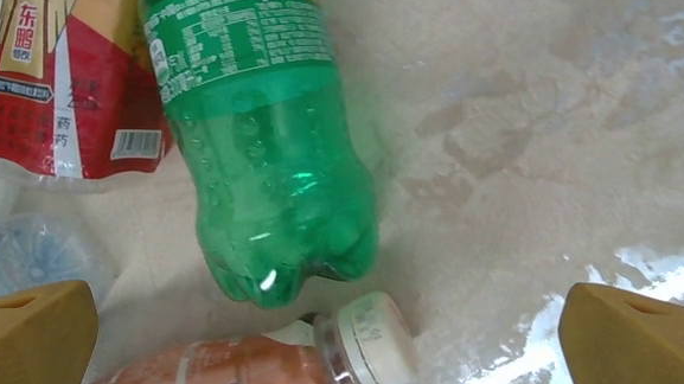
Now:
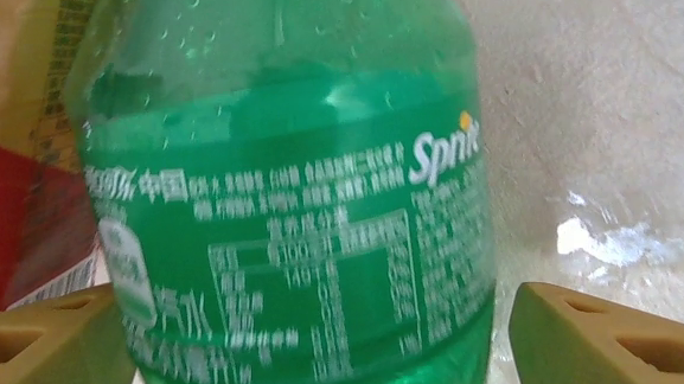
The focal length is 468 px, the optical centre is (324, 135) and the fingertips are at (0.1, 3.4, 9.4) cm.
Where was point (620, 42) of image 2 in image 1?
out of view
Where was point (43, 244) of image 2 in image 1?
[134, 104]
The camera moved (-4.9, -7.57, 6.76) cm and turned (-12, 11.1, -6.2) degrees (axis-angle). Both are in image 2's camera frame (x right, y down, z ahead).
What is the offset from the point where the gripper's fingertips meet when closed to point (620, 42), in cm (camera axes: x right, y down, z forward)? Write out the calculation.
Match in image 1: out of view, so can't triangulate
Estimated depth ≈ 9.6 cm
Right of the camera = (x − centre x) × depth / focal length = (620 − 324) × 9.6 / 468 = 6.1 cm
Down from the camera = (y − centre y) × depth / focal length = (42 − 135) × 9.6 / 468 = -1.9 cm
From the fingertips = (right, down, depth) − fingertips = (6.1, -1.9, 9.6) − (0.1, 3.4, 9.4) = (6.0, -5.3, 0.2) cm
If I closed now, would that point be between the fingertips? no
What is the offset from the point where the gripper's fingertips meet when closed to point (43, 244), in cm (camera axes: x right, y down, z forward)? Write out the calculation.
Match in image 1: (134, 104)
Lens distortion: small
With the camera's turn undone = (134, 104) rotated by (12, -11.1, 6.2) degrees = (17, -36)
Shift in y = -36 − 244 = -280 px
Pixels from centre = -36 − 135 = -171 px
Depth = (focal length × move down − pixels from centre × move ahead) / shift = (468 × (-7.57) − (-171) × 6.76) / (-280) = (-3542.76 − (-1155.96)) / (-280) = -2386.8 / (-280) = 8.5 cm
Right of the camera = (x − centre x) × depth / focal length = (43 − 324) × 8.5 / 468 = -5.1 cm
Down from the camera = (y − centre y) × depth / focal length = (244 − 135) × 8.5 / 468 = 2.0 cm
From the fingertips = (right, down, depth) − fingertips = (-5.1, 2.0, 8.5) − (0.1, 3.4, 9.4) = (-5.2, -1.4, -0.9) cm
If I closed now, would that point be between the fingertips? no
